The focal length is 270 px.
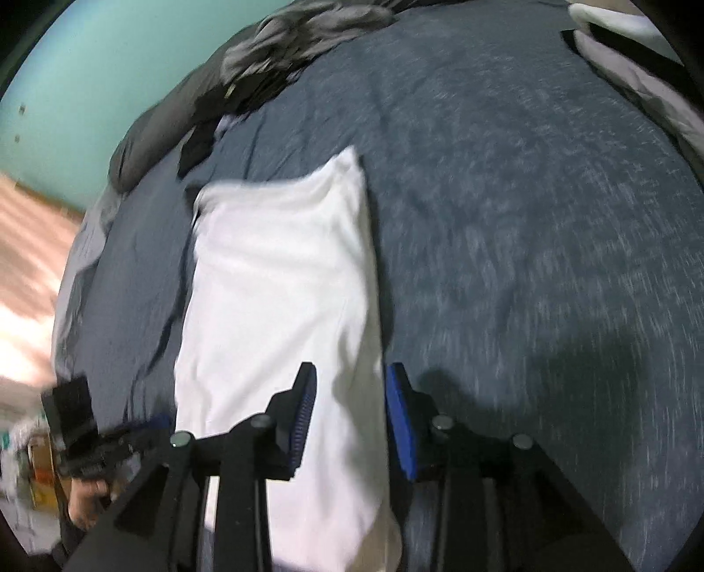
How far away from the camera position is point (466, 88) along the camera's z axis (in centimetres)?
20.2

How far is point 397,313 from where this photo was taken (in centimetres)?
16.8

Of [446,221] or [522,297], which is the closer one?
[522,297]

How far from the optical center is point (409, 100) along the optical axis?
0.795 feet

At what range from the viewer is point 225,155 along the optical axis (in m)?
0.437

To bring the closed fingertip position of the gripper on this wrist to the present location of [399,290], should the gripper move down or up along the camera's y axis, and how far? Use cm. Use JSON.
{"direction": "up", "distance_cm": 4.2}

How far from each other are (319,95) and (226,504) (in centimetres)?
50.0

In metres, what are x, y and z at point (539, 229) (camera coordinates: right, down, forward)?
(0.121, -0.043, 0.135)

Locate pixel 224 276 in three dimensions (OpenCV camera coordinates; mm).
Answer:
(-124, -22, 251)

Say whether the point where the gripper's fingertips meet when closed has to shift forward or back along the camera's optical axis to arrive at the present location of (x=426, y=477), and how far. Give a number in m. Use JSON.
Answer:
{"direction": "back", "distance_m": 0.065}

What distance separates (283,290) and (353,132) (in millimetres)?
201

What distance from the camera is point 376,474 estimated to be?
4.98 inches

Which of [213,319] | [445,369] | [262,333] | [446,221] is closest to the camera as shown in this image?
[445,369]

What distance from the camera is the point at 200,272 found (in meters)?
0.276

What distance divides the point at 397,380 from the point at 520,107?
25.5 centimetres

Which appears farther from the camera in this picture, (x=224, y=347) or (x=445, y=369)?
(x=224, y=347)

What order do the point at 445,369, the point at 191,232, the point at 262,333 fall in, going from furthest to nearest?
the point at 191,232, the point at 262,333, the point at 445,369

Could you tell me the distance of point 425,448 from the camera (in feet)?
0.230

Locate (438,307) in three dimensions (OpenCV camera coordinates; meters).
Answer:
(0.054, 0.005, 0.156)

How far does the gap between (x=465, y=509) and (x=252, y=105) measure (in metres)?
0.700

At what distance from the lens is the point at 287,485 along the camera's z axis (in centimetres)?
14.5

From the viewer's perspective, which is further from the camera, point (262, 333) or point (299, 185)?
point (299, 185)

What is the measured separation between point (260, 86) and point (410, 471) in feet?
2.319

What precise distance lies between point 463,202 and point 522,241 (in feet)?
0.178

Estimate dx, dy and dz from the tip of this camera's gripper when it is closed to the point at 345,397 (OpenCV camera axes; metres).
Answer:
(-0.002, 0.022, 0.022)

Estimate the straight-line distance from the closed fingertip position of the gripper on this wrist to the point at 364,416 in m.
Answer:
0.036

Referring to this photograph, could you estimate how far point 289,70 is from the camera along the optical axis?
0.461 metres
